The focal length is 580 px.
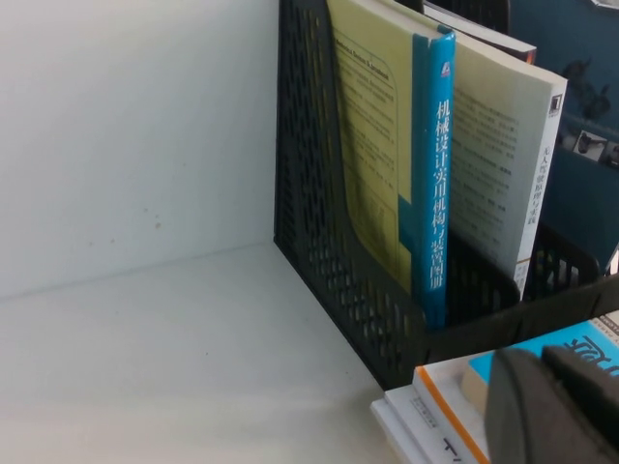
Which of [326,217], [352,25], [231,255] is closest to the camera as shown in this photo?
[352,25]

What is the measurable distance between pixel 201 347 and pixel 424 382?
204 mm

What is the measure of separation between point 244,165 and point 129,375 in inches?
8.90

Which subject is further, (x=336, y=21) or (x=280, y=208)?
(x=280, y=208)

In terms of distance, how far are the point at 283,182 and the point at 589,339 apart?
30.4 centimetres

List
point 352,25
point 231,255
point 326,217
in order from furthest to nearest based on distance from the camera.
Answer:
point 231,255 → point 326,217 → point 352,25

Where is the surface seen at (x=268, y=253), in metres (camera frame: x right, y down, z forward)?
(-0.041, 0.015, 0.630)

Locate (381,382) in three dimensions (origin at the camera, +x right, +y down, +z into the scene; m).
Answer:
(0.060, 0.114, 0.468)

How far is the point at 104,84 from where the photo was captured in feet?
1.568

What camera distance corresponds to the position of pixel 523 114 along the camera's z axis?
0.369m

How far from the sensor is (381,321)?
1.460 ft

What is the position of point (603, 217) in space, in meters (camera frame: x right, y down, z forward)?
(0.257, -0.020, 0.511)

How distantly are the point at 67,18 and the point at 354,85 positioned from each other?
0.727 ft

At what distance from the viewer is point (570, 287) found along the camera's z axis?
0.484 meters

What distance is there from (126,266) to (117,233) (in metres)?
0.040

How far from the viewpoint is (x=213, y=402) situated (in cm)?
45.9

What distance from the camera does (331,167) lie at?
466 mm

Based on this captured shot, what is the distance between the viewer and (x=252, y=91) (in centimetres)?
54.1

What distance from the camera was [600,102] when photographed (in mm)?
501

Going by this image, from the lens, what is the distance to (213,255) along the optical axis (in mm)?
620

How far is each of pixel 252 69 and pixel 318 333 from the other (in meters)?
0.246

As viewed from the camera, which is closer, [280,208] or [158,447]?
[158,447]

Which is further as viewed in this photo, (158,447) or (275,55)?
(275,55)
